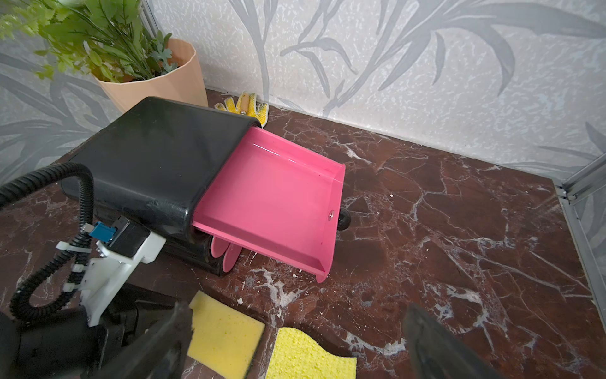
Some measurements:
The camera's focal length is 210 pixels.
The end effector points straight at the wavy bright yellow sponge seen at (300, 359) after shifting 0.4cm to the right and 22.2cm down.
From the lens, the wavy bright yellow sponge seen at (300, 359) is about 28.0cm away.
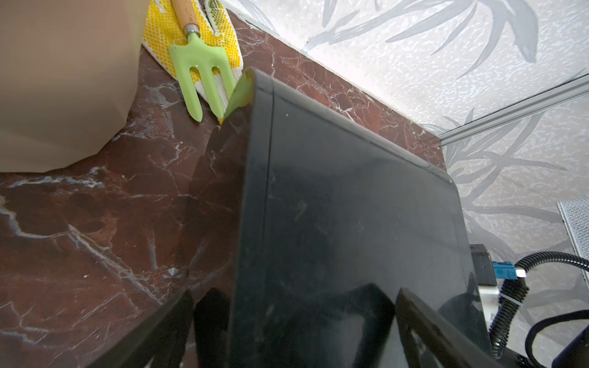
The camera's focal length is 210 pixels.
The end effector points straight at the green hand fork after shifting 11.9cm to the left and 10.5cm up.
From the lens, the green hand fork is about 25.7cm away.
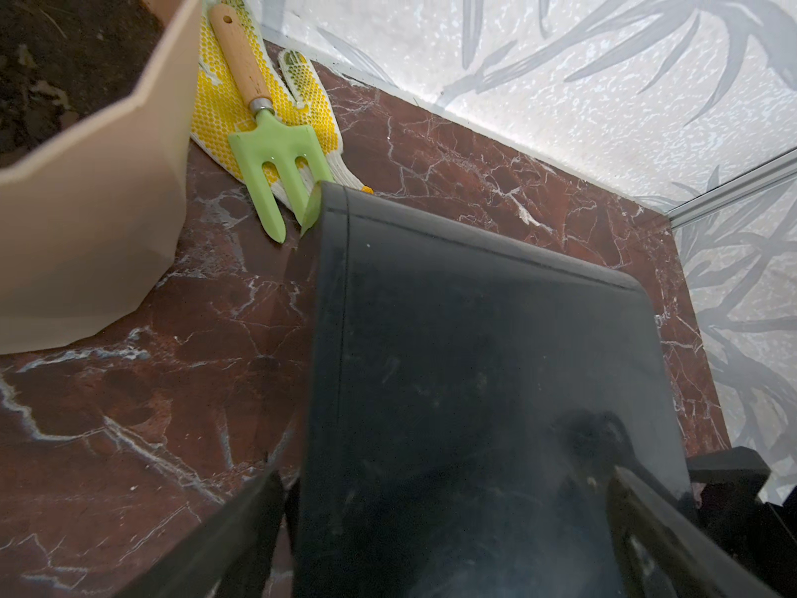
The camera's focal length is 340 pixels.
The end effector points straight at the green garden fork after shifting 14.1cm to the left and 6.8cm up.
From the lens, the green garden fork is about 28.1cm away.
